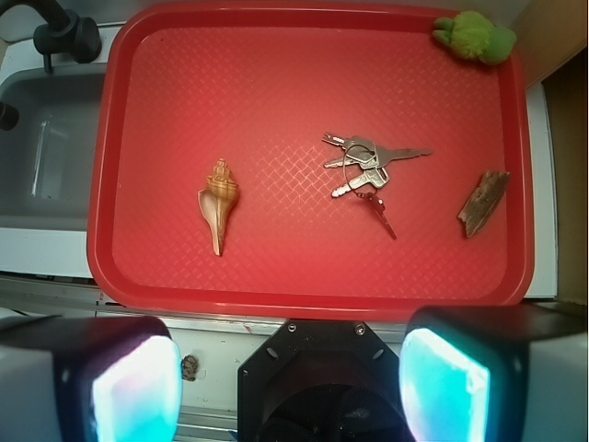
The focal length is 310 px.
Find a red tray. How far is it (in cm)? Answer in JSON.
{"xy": [275, 55], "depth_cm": 30.1}
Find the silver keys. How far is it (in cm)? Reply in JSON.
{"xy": [365, 166], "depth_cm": 28.6}
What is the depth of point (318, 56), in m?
0.299
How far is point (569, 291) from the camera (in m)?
0.268
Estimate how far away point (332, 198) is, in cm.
29.0
